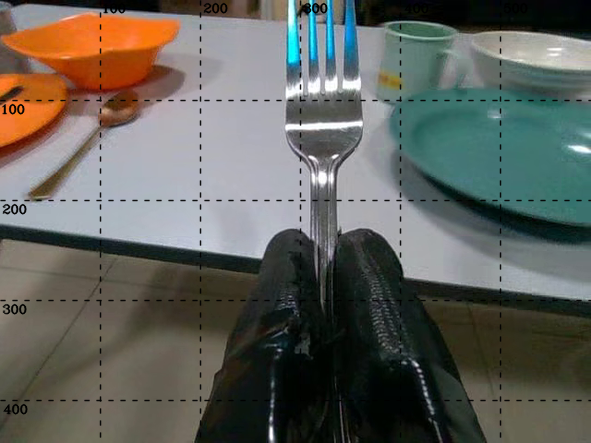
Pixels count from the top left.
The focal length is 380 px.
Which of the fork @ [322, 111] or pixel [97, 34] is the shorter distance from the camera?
The fork @ [322, 111].
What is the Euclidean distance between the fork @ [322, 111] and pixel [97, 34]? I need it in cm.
~49.5 centimetres.
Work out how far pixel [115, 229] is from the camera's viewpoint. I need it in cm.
~28.2 centimetres.
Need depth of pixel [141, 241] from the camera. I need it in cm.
~27.4 centimetres.
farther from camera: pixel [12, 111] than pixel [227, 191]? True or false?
True.
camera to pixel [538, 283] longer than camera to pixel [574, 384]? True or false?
False.
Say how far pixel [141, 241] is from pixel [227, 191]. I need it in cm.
~8.3 centimetres.
